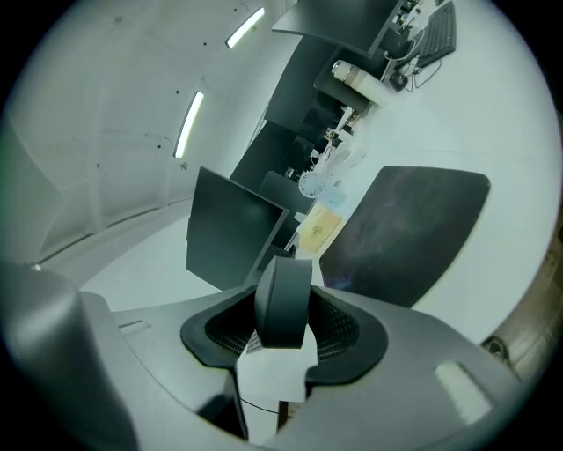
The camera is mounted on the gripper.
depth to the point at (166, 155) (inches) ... 86
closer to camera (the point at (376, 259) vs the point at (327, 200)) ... point at (376, 259)
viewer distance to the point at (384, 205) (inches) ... 7
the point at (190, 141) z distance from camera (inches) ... 99
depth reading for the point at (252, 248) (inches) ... 18
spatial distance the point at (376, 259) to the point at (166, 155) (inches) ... 145
